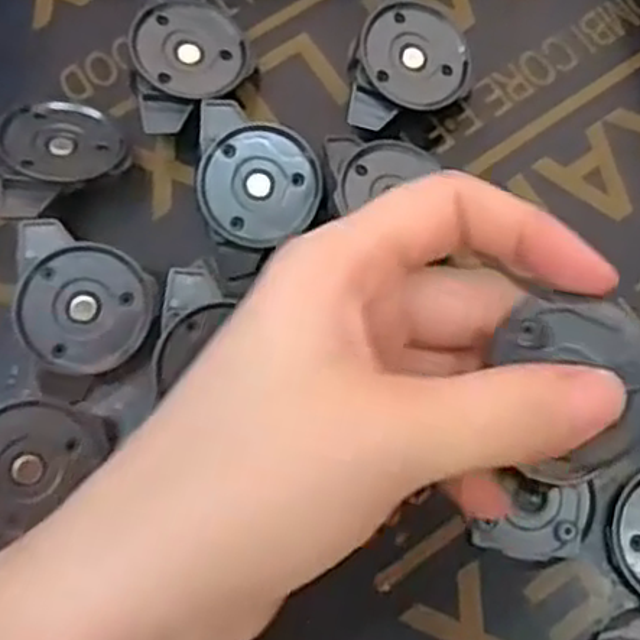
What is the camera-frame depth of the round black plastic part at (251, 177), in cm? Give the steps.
Opposite edges: (235, 103), (235, 249)
Physical size parallel to the image plane ~ 5.1 cm
Size in the image = 249 - 103 = 146 px
Focal length ~ 930 px
Depth = focal length * physical size / size in the image = 930 * 5.1 / 146 = 32.5 cm
